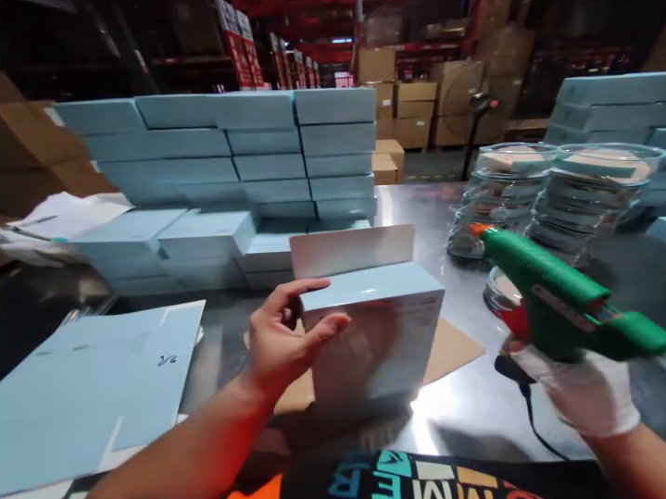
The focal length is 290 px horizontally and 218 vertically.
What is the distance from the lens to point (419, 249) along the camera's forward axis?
99.7 cm

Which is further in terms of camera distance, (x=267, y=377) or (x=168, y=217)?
(x=168, y=217)

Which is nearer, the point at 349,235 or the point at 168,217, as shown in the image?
the point at 349,235

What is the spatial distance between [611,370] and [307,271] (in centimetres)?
27.9

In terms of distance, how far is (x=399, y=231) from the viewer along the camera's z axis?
1.031 ft

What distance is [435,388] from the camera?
0.420m

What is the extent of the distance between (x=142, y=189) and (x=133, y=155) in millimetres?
104

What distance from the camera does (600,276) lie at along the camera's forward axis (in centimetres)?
67.5

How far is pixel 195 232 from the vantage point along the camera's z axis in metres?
0.559

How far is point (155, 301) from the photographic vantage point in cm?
67.6

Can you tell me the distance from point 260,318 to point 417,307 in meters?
0.147

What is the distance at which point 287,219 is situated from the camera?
71.0 centimetres

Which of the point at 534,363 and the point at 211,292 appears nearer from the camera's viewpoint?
the point at 534,363

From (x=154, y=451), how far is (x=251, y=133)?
2.002 ft

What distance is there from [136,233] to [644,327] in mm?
711

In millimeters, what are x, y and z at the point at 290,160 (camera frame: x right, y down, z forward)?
(-87, -242, 606)

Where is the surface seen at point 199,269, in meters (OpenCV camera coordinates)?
(-0.266, 0.053, 0.603)

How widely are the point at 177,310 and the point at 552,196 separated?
796 millimetres

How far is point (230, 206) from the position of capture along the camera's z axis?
684mm

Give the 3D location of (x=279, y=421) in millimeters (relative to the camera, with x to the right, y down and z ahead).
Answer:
(-68, 294, 384)

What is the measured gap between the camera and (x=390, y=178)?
1.779m
